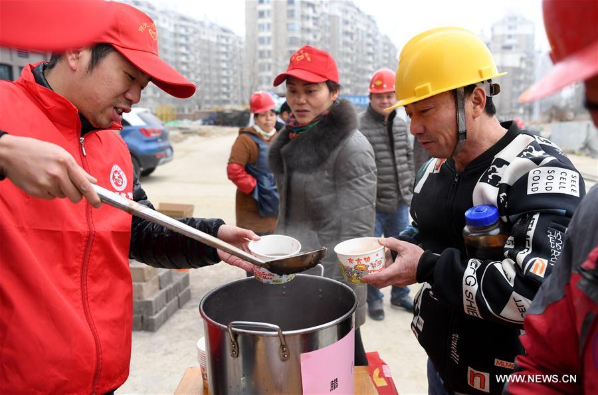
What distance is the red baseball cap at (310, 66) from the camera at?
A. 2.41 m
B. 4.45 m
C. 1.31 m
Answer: A
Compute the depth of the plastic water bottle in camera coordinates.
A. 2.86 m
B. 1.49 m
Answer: B
